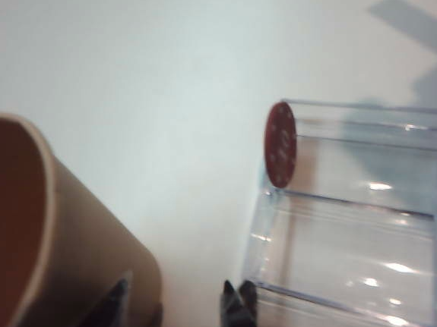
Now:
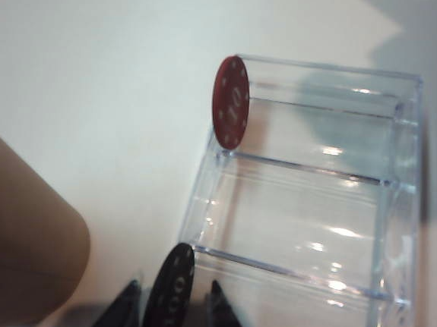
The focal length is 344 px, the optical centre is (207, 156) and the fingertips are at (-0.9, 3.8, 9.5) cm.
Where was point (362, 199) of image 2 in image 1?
[416, 233]
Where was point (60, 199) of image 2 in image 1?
[135, 239]
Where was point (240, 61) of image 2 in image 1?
[286, 106]
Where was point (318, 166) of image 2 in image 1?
[369, 203]
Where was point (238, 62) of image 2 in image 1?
[284, 107]
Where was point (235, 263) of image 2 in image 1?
[296, 299]
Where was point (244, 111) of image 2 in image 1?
[293, 150]
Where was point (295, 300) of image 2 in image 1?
out of view
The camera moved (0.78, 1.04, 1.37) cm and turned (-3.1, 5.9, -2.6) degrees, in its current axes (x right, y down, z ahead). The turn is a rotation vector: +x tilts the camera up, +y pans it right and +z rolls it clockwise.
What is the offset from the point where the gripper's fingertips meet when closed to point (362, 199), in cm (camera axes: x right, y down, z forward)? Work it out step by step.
In image 1: (416, 233)
Lens distortion: small
With the camera's turn undone = (416, 233) rotated by (3.1, -5.9, 2.6) degrees = (365, 218)
Parallax in y = 218 - 199 = 19 px
Pixels from centre = 218 - 156 = 62 px
Depth = (focal length * move down - pixels from centre * move ahead) / parallax = (344 * 1.04 - 62 * 1.37) / 19 = (357.76 - 84.94) / 19 = 272.82 / 19 = 14.4 cm
Right of the camera = (x - centre x) * depth / focal length = (362 - 207) * 14.4 / 344 = 6.5 cm
Down from the camera = (y - centre y) * depth / focal length = (199 - 156) * 14.4 / 344 = 1.8 cm
Offset = (right, down, depth) - fingertips = (6.5, 1.8, 14.4) - (-0.9, 3.8, 9.5) = (7.4, -2.0, 4.9) cm
Would closing now pinch that exact spot? no
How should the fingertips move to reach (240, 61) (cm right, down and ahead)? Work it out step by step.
In image 1: (286, 106)
Lens distortion: small
With the camera's turn undone = (286, 106) rotated by (3.1, -5.9, 2.6) degrees = (253, 91)
Parallax in y = 91 - 61 = 30 px
Pixels from centre = 91 - 156 = -65 px
Depth = (focal length * move down - pixels from centre * move ahead) / parallax = (344 * 1.04 - (-65) * 1.37) / 30 = (357.76 - (-89.05)) / 30 = 446.81 / 30 = 14.9 cm
Right of the camera = (x - centre x) * depth / focal length = (240 - 207) * 14.9 / 344 = 1.4 cm
Down from the camera = (y - centre y) * depth / focal length = (61 - 156) * 14.9 / 344 = -4.1 cm
Offset = (right, down, depth) - fingertips = (1.4, -4.1, 14.9) - (-0.9, 3.8, 9.5) = (2.3, -7.9, 5.4) cm
Would closing now pinch that exact spot? no
